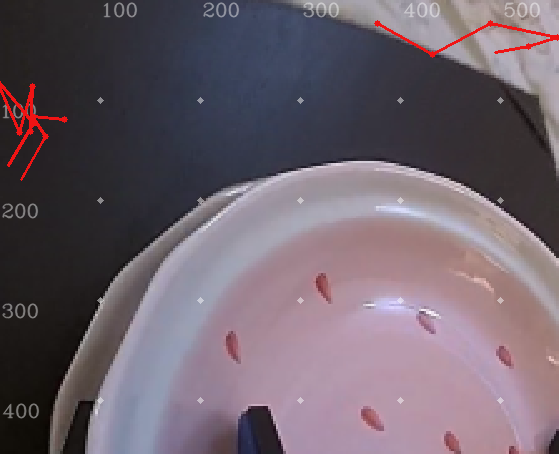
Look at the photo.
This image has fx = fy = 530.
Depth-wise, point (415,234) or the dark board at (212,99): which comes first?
point (415,234)
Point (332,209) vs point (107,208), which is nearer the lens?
point (332,209)
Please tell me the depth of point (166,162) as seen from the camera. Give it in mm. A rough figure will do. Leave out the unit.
196
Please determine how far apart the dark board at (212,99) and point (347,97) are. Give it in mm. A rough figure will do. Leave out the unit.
72
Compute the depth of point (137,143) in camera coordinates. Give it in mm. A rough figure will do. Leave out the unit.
193
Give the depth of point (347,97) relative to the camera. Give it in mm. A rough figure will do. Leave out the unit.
252
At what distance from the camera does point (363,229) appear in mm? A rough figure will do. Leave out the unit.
159
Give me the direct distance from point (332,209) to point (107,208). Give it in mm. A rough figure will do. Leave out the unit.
81
